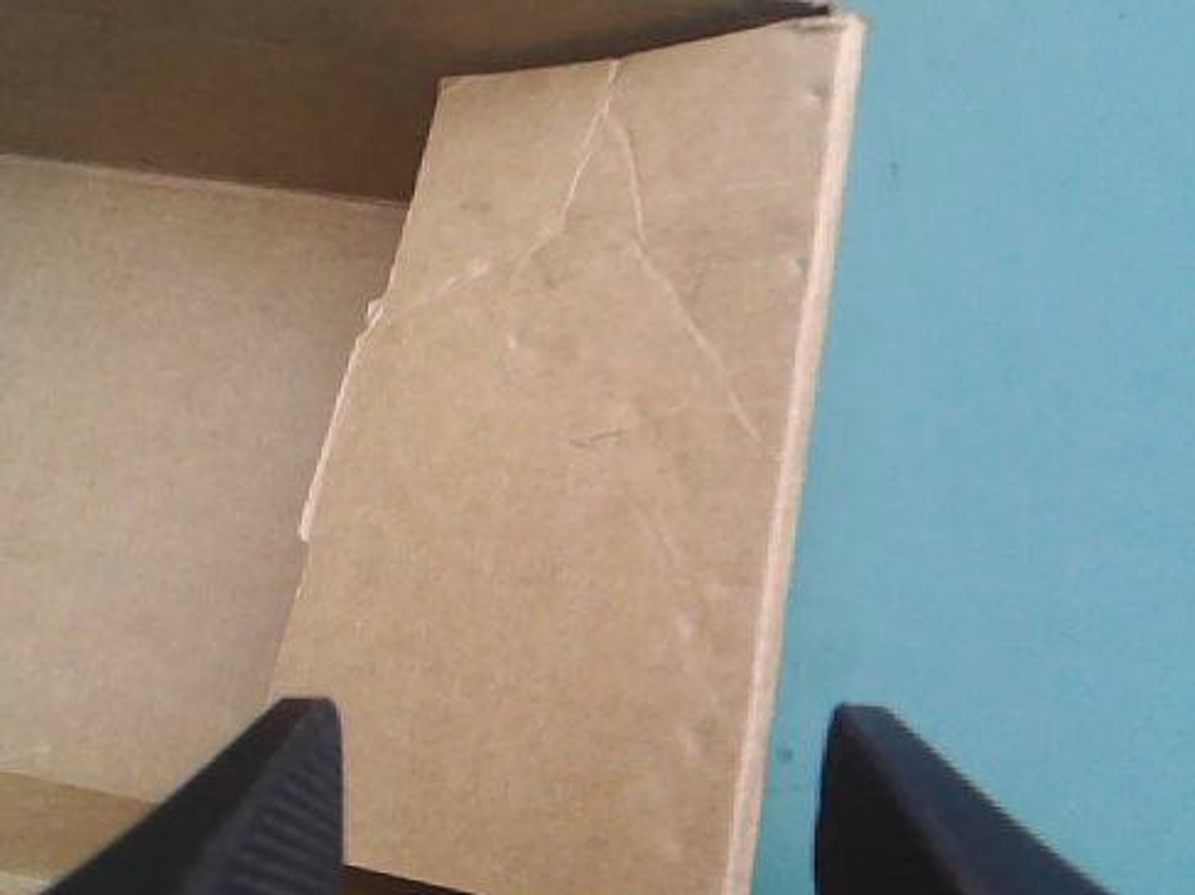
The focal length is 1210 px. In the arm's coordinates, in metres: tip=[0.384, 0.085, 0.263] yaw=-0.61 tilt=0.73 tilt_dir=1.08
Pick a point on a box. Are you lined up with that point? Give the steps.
Box: pixel (288, 322)
Going straight down, the gripper lands at: (618, 835)
Gap right in the image ≈ -0.101 m
Gap up in the image ≈ 0.146 m
Image right, in the arm's axes = (cos(yaw), sin(yaw)) = (cos(-0.61), sin(-0.61)) = (0.820, -0.573)
Image up, in the arm's axes = (-sin(yaw), cos(yaw)) = (0.573, 0.820)
Move = gap right · image right + gap up · image up = -0.101 · (0.820, -0.573) + 0.146 · (0.573, 0.820) = (0.001, 0.178) m
Goal = tip + move = (0.384, 0.085) + (0.001, 0.178) = (0.385, 0.263) m
Distance to move = √(0.001² + 0.178²) = 0.178 m
Lined up (within 0.02 m)? 0.178 ≥ 0.02, so no
